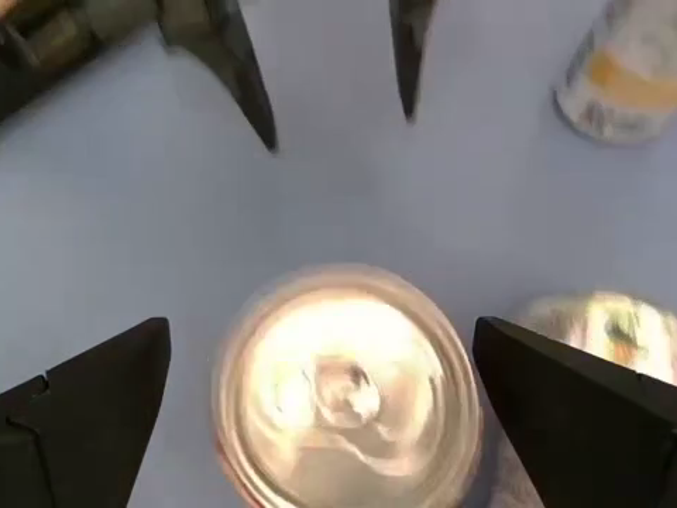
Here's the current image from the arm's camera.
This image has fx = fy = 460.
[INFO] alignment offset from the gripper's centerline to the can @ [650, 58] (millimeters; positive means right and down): 152, -70
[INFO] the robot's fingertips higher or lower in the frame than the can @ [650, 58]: lower
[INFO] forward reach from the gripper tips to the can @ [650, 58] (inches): 4.7
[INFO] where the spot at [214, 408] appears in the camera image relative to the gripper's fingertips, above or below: below
